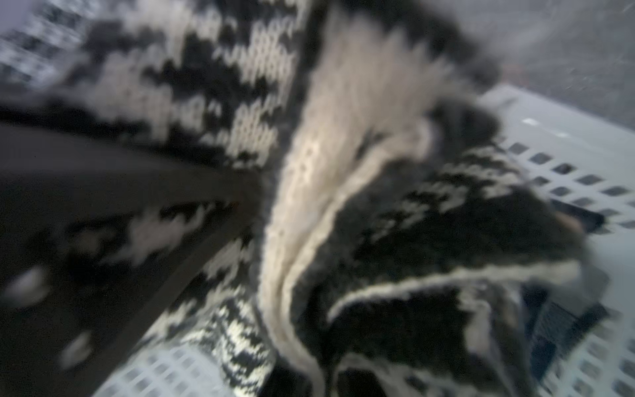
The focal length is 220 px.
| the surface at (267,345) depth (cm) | 7 |
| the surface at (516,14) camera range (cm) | 20 |
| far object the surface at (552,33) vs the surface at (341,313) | surface at (552,33) |
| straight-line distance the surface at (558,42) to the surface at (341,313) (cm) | 28 |
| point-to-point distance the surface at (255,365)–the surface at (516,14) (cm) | 33 |
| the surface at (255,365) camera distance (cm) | 12 |
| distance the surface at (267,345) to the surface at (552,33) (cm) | 31 |
